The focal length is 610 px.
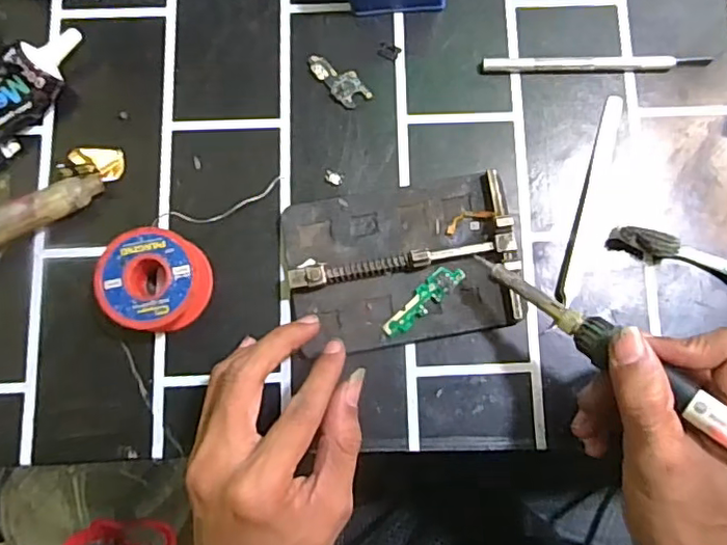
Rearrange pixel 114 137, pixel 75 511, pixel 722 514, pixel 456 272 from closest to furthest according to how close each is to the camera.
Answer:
pixel 722 514 < pixel 456 272 < pixel 114 137 < pixel 75 511

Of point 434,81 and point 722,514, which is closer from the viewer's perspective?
point 722,514

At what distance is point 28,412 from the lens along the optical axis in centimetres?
34.8

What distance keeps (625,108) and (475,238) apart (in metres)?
0.126

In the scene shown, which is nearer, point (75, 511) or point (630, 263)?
point (630, 263)

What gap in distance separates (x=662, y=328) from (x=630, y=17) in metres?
0.195

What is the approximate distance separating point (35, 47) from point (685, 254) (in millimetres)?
396

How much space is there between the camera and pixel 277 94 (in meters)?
0.375

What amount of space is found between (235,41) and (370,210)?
13.8cm

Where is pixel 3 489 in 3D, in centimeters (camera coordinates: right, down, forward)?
(-42.5, 25.7, 75.9)

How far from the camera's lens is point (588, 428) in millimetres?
290

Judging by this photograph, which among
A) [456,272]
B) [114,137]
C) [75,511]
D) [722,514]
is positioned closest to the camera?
[722,514]

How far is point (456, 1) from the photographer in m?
0.384

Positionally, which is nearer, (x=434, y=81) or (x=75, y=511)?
(x=434, y=81)

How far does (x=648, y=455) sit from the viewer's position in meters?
0.256

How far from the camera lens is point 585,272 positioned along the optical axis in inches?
13.57

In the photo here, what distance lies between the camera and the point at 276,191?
365 millimetres

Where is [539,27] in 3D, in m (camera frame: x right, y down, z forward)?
(0.110, -0.153, 0.376)

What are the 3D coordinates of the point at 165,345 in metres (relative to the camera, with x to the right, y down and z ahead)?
(-0.111, 0.041, 0.354)

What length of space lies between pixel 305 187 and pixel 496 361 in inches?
5.92

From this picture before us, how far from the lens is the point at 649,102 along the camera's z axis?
36.3cm

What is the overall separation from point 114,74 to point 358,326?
0.709 ft

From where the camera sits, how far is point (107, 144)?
37.5 centimetres
